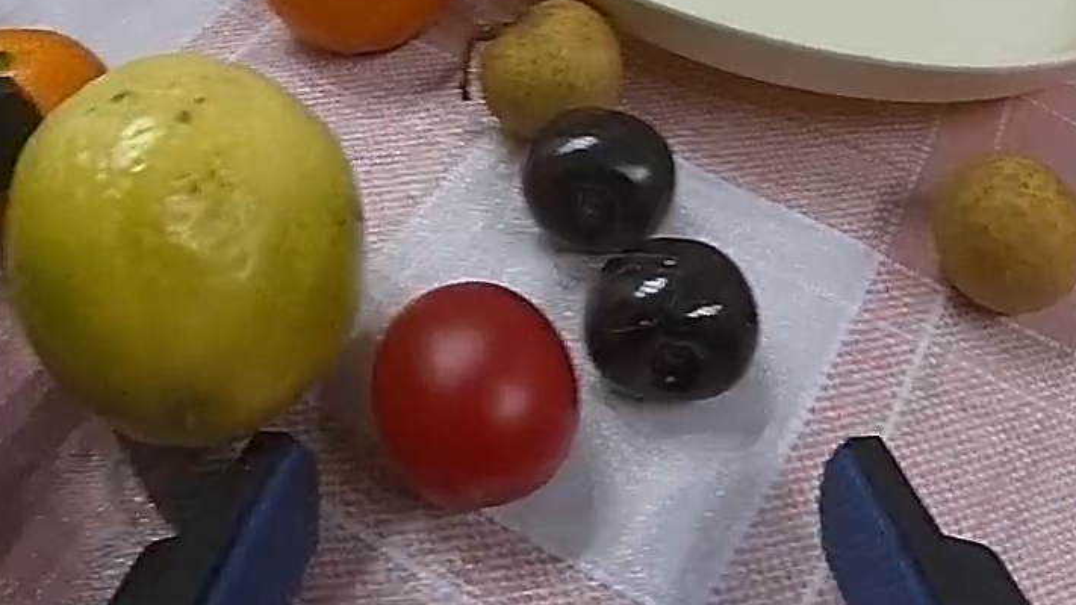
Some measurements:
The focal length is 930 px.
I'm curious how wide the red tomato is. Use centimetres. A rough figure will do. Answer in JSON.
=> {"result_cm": 3}
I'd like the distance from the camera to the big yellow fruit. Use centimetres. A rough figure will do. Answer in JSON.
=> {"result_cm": 10}
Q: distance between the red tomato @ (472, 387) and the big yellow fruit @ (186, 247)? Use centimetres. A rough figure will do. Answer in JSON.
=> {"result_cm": 4}
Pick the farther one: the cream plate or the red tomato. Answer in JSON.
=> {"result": "cream plate"}
